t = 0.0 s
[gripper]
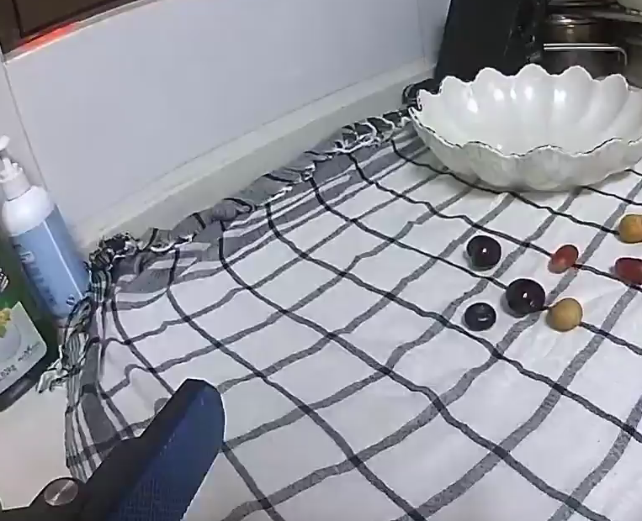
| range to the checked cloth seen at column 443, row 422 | 292 millimetres |
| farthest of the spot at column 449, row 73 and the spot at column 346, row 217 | The spot at column 449, row 73 |
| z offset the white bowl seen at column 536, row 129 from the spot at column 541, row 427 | 313 millimetres |
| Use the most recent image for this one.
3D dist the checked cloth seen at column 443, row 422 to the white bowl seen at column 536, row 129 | 435 millimetres |
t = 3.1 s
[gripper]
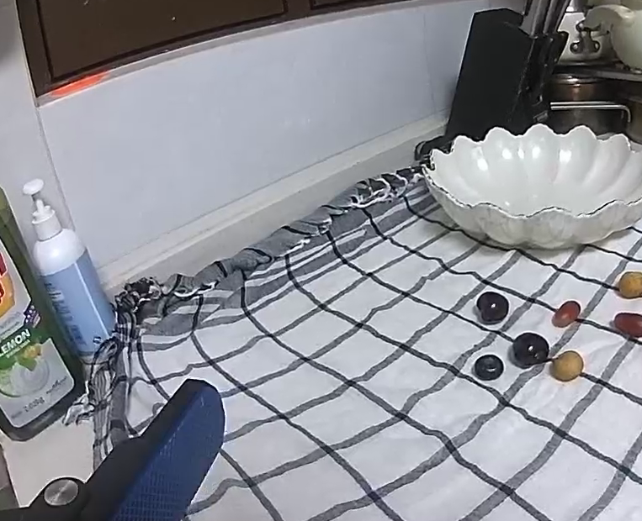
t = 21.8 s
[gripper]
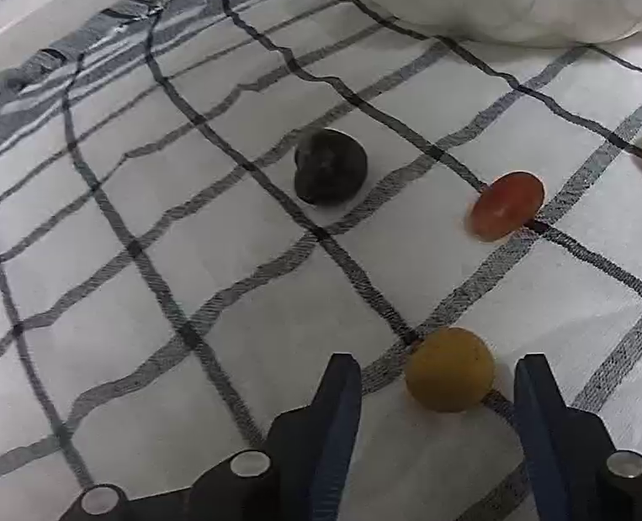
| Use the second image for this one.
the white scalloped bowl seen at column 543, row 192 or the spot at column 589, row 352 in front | The spot at column 589, row 352 |
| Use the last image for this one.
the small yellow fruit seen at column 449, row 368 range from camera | 123 millimetres |
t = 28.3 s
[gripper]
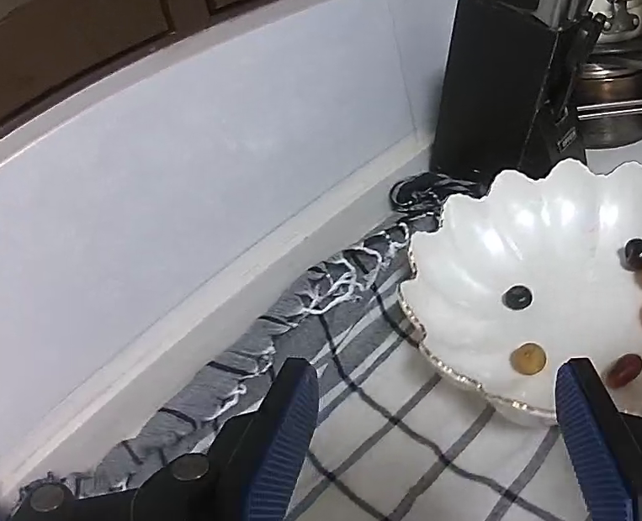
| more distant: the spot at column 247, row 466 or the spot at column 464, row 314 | The spot at column 464, row 314 |
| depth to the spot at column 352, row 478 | 333 millimetres |
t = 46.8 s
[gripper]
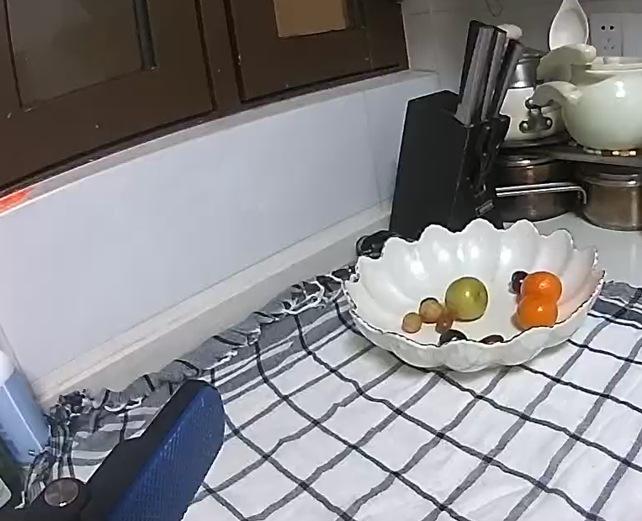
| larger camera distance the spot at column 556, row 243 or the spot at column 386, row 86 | The spot at column 386, row 86 |
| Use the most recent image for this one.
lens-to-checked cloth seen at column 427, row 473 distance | 389 millimetres |
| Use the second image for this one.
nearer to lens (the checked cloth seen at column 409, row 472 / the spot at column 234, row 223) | The checked cloth seen at column 409, row 472 |
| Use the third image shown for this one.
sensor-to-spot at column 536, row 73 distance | 219 millimetres |
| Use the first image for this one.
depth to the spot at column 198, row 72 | 548 millimetres |
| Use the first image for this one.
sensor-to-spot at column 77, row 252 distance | 471 millimetres |
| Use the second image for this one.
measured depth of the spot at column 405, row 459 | 326 millimetres |
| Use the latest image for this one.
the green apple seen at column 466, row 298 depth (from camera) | 545 millimetres |
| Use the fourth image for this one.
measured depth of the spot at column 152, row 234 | 416 millimetres |
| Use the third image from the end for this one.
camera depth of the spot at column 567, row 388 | 128 millimetres |
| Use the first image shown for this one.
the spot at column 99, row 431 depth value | 341 millimetres |
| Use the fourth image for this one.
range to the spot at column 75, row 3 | 366 millimetres |
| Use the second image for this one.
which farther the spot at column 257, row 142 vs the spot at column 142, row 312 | The spot at column 257, row 142 |
